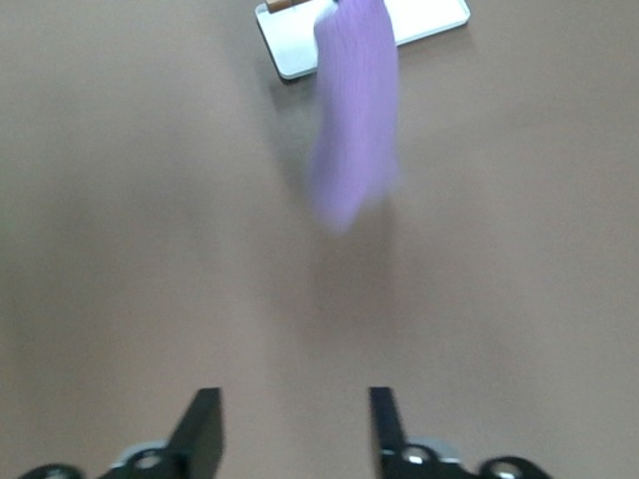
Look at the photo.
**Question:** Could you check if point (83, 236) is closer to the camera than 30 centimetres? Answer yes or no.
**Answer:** No.

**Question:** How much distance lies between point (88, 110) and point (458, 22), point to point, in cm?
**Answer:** 45.0

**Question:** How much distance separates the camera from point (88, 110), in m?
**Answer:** 0.571

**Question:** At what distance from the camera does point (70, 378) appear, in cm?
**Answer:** 48.7

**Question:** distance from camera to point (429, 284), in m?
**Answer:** 0.510

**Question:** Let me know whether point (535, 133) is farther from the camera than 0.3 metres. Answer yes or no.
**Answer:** Yes.

